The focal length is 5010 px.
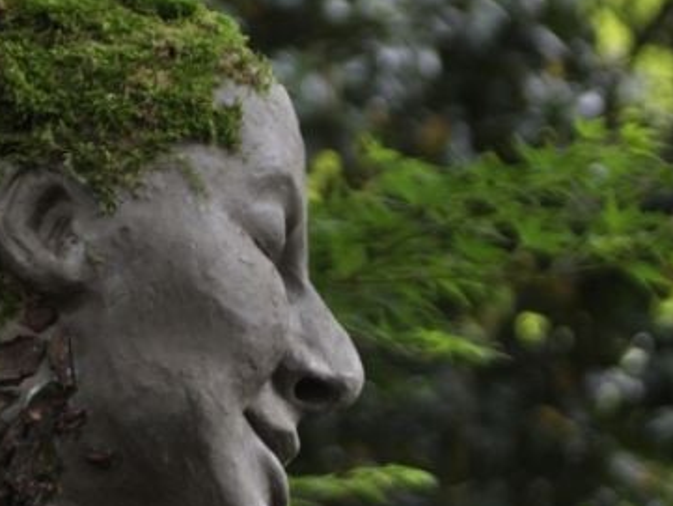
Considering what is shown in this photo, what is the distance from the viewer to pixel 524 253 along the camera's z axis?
329 inches

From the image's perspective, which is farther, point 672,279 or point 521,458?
point 521,458

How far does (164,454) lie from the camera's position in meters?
4.13

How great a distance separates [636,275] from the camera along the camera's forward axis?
296 inches

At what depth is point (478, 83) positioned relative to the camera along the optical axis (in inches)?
480

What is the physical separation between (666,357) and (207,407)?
839 centimetres

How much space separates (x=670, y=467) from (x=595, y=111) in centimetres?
91

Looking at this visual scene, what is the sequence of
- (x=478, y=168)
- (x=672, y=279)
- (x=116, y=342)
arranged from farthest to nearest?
1. (x=672, y=279)
2. (x=478, y=168)
3. (x=116, y=342)

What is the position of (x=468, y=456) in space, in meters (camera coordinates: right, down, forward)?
(0.31, 0.48, 11.93)

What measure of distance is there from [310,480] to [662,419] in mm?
5228

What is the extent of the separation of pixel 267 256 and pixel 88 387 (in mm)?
234

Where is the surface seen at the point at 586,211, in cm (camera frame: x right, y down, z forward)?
(37, -6, 748)

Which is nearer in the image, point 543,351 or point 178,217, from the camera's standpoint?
point 178,217

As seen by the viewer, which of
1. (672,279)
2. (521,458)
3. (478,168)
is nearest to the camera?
(478,168)

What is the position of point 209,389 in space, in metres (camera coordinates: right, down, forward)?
(-0.10, 0.11, 4.12)

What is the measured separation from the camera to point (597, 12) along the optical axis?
14.8 meters

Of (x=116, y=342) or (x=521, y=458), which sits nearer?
(x=116, y=342)

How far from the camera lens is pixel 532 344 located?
1218cm

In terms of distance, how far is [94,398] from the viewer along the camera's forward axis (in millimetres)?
4133

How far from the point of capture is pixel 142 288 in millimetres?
4138

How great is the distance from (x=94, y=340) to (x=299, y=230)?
306mm

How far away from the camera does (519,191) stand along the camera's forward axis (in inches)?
288

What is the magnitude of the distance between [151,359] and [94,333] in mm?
66
